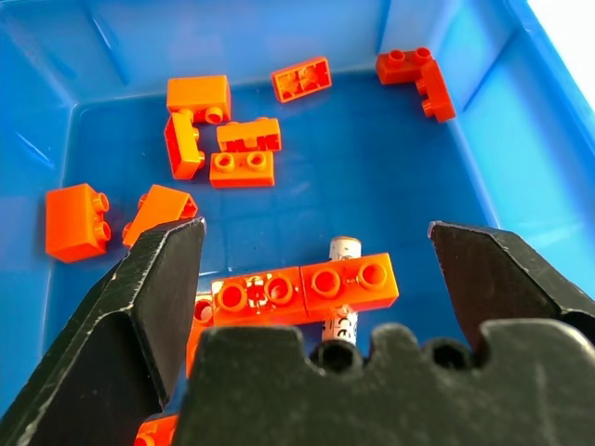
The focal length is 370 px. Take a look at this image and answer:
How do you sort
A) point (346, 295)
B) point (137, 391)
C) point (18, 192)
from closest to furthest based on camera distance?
1. point (137, 391)
2. point (346, 295)
3. point (18, 192)

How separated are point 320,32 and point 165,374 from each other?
18.7 cm

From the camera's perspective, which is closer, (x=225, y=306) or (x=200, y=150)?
(x=225, y=306)

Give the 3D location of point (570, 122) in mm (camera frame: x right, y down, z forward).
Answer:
(99, -36, 130)

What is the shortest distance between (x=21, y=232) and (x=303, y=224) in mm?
125

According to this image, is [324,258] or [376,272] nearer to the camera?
[376,272]

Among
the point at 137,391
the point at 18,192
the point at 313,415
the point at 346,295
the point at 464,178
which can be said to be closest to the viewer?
the point at 313,415

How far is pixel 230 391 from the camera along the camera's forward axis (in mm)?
45

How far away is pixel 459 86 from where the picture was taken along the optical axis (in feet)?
0.64

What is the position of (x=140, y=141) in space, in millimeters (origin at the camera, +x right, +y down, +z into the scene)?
(-84, -44, 200)

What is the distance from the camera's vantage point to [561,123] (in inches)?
5.31

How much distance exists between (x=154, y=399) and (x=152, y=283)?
22mm

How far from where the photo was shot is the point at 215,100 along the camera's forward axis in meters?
0.19

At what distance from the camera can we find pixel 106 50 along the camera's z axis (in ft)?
0.62

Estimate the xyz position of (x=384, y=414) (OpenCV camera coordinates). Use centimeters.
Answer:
(1.0, 2.2, 4.2)

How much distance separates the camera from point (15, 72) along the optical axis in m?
0.17

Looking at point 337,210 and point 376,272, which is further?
point 337,210

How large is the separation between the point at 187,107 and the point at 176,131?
1.7 cm

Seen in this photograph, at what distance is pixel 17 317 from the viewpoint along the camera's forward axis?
0.15 meters

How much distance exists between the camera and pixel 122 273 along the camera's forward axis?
66mm

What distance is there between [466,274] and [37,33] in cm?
21.5

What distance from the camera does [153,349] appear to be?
0.06 metres
